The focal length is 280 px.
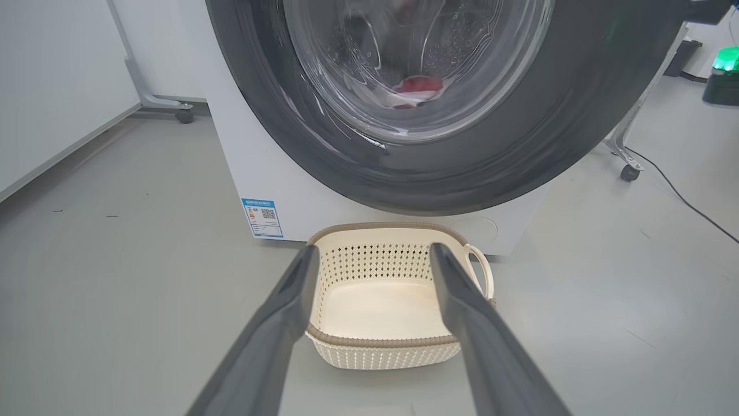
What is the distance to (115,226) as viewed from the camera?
2.208ft

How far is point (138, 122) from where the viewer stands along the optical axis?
1.103 metres

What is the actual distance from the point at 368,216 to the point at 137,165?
0.820 m

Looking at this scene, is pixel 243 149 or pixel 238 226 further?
pixel 238 226

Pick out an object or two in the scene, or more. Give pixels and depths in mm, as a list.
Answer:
- big white washing machine (242,172): 504 mm

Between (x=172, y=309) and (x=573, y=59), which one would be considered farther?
(x=172, y=309)

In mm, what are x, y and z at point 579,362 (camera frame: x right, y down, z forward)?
(371, 242, 494)

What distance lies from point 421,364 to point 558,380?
0.239 meters

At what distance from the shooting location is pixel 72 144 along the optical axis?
809 mm

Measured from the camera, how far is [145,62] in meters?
0.959

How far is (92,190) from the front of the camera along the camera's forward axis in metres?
0.769

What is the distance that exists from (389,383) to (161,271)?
0.510 m

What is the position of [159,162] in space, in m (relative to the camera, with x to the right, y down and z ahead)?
(-0.676, -0.205, 0.892)

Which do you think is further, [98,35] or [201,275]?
[98,35]

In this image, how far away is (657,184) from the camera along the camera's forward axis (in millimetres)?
1004

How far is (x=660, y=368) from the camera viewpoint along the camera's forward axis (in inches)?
19.37

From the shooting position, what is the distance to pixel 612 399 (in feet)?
1.475

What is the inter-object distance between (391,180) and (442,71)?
18.7 centimetres
